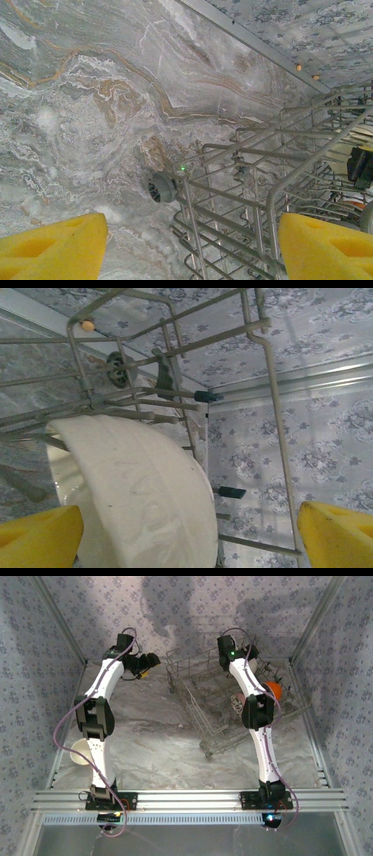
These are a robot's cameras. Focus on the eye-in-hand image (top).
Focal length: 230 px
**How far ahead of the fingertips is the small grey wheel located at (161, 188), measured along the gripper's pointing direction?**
12.4 cm.

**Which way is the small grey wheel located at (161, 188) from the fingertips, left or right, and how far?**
3.1 cm left.

